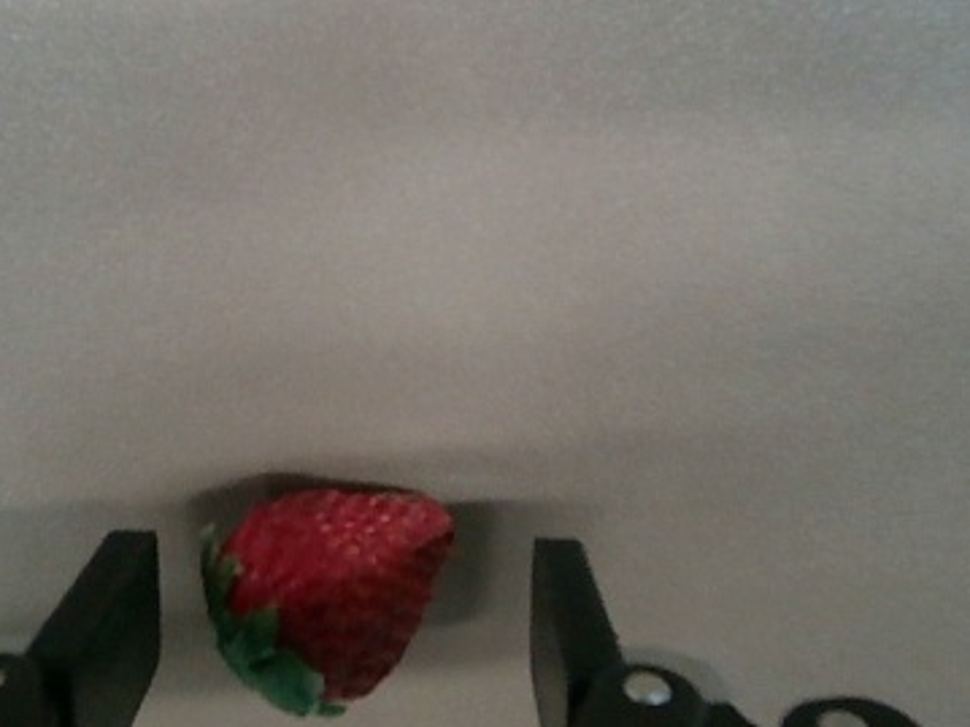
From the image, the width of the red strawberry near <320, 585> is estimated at 3.1 cm.
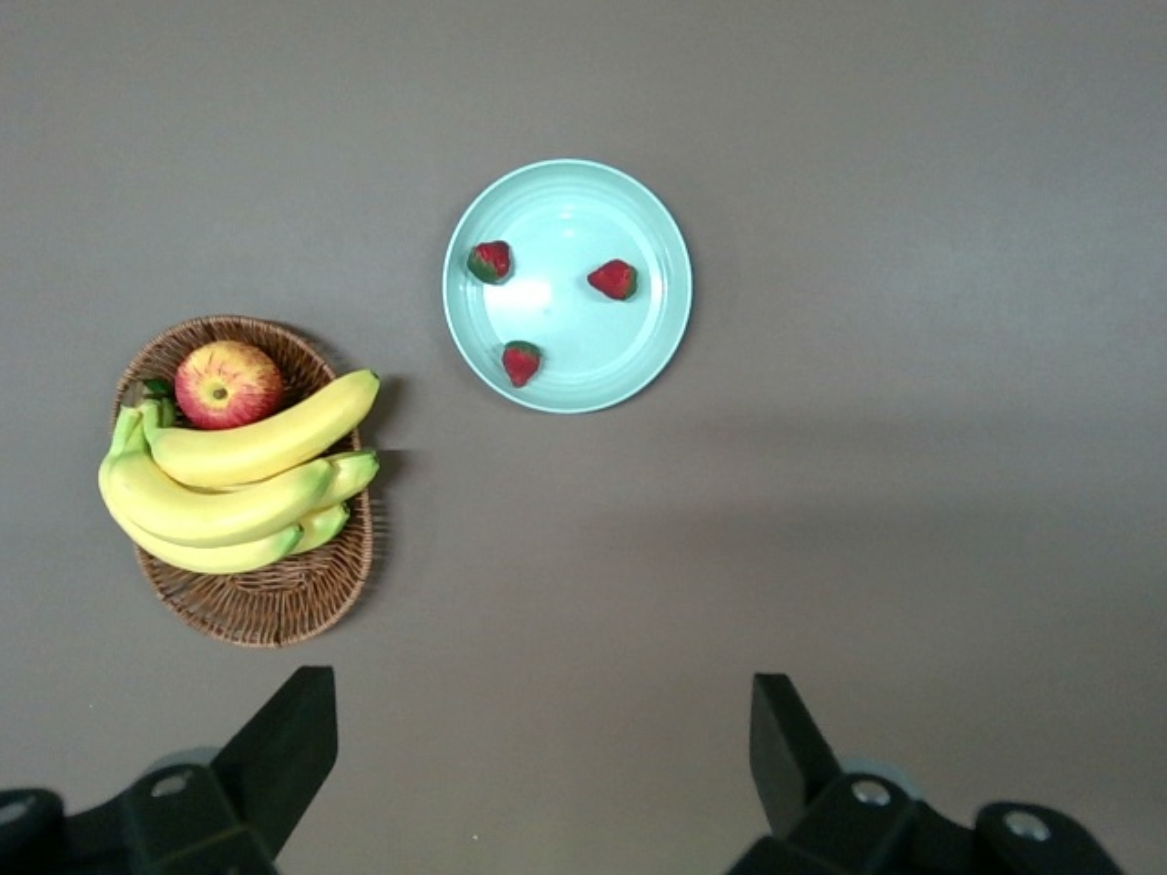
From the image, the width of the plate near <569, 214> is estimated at 19.7 cm.
